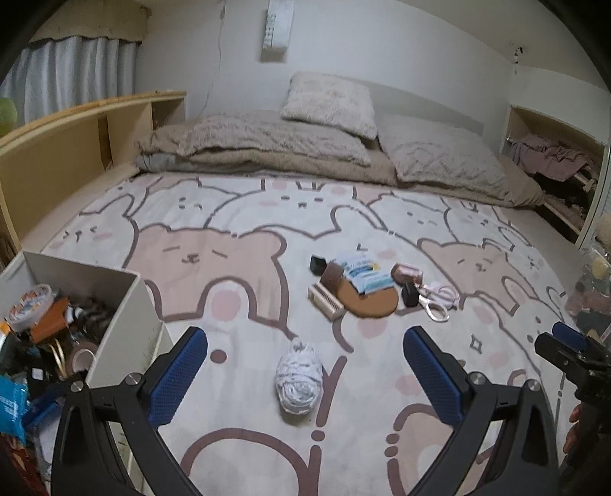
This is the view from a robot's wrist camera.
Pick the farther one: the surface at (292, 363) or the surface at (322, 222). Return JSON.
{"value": "surface at (322, 222)"}
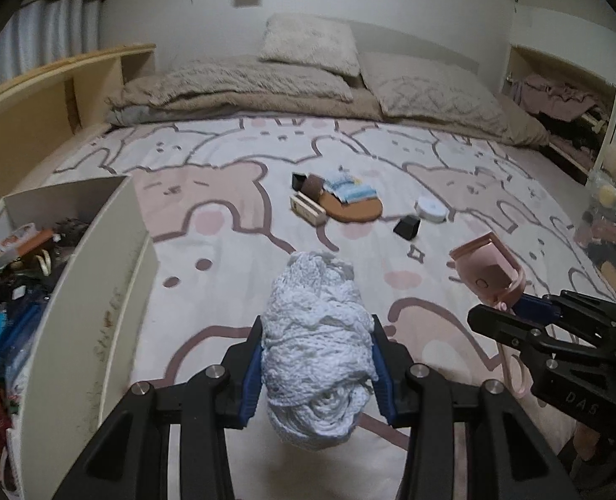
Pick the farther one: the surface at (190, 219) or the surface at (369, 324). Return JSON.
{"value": "surface at (190, 219)"}
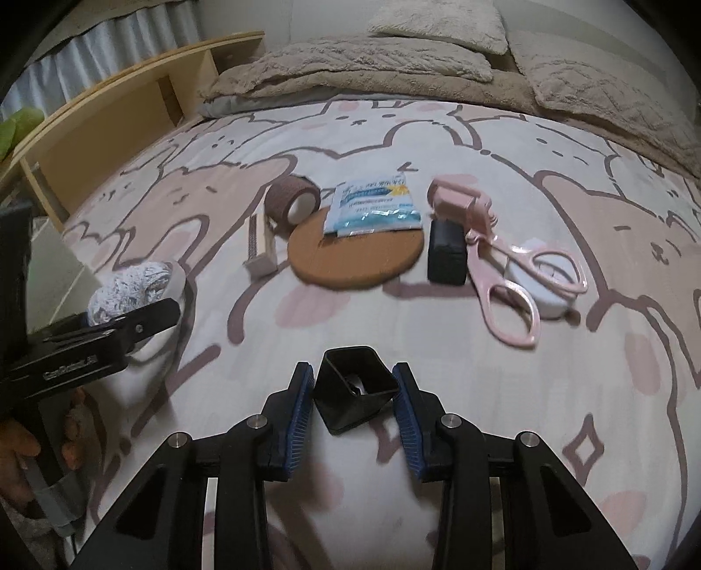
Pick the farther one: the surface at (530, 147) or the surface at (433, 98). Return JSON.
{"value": "surface at (433, 98)"}
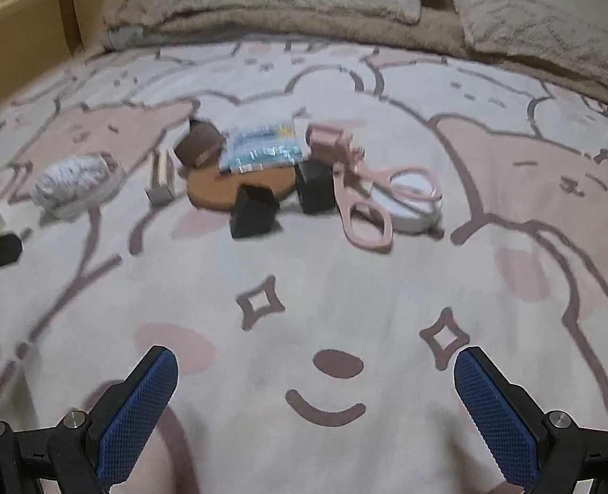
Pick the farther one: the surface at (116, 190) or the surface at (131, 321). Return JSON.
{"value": "surface at (116, 190)"}
